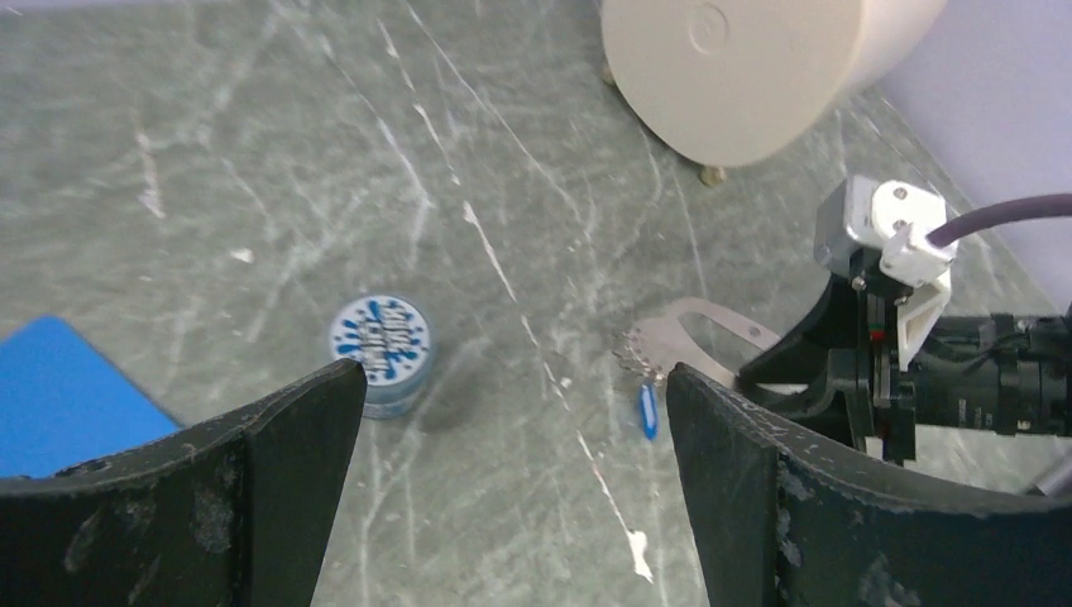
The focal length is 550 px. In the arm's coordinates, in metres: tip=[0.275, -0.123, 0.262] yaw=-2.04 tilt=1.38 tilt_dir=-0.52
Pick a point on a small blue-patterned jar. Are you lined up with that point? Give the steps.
Small blue-patterned jar: at (381, 328)
Spot straight below the gripper: (425, 501)
Gap right in the image: about -0.043 m
Gap up in the image: about 0.088 m
Image right, in the arm's axes = (cos(yaw), sin(yaw)) = (cos(-2.04), sin(-2.04)) = (-0.452, -0.892)
Image up, in the arm's axes = (-sin(yaw), cos(yaw)) = (0.892, -0.452)
Move = gap right * image right + gap up * image up = -0.043 * (-0.452, -0.892) + 0.088 * (0.892, -0.452) = (0.098, -0.001) m
Goal = tip + move = (0.275, -0.123) + (0.098, -0.001) = (0.373, -0.124) m
Length of the move = sqrt(0.098^2 + (-0.001)^2) = 0.098 m
Lined up (within 0.02 m)? 0.098 >= 0.02, so no
